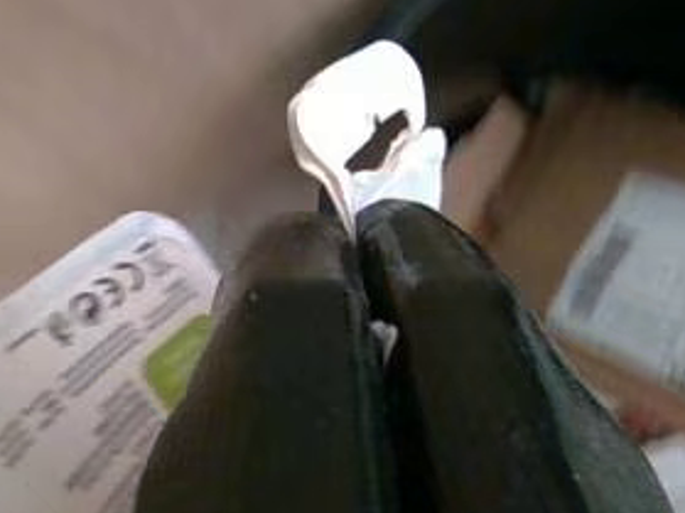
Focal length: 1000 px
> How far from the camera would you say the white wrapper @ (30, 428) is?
Roughly 13.4 cm
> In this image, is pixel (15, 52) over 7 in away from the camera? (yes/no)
Yes
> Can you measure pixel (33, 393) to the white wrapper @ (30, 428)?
Roughly 0.5 cm
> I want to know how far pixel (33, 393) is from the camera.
Roughly 13.7 cm
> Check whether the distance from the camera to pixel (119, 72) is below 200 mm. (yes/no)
No
